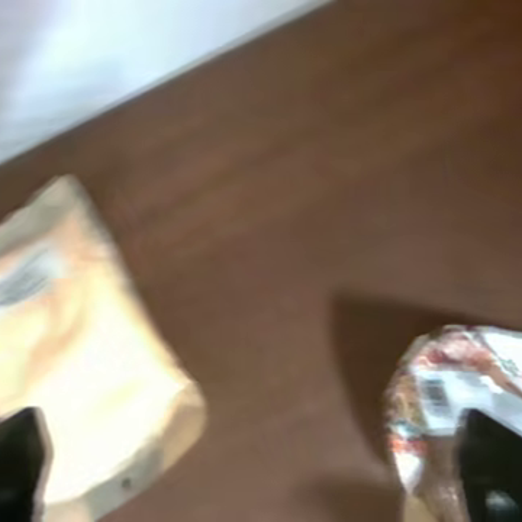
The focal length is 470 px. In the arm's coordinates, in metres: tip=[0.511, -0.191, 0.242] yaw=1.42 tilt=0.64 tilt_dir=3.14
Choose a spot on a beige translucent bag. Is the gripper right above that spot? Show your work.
Beige translucent bag: at (32, 299)
Going straight down, the gripper lands at: (290, 377)
Offset right in the image ≈ -0.190 m
Offset up in the image ≈ 0.055 m
Image right, in the arm's axes = (cos(yaw), sin(yaw)) = (cos(1.42), sin(1.42)) = (0.150, 0.989)
Image up, in the arm's axes = (-sin(yaw), cos(yaw)) = (-0.989, 0.150)
Move = offset right * image right + offset up * image up = -0.190 * (0.150, 0.989) + 0.055 * (-0.989, 0.150) = (-0.083, -0.180) m
Target = tip + move = (0.511, -0.191) + (-0.083, -0.180) = (0.428, -0.371) m
Distance to move = sqrt((-0.083)^2 + (-0.180)^2) = 0.198 m
Lined up (within 0.02 m)? 0.198 >= 0.02, so no
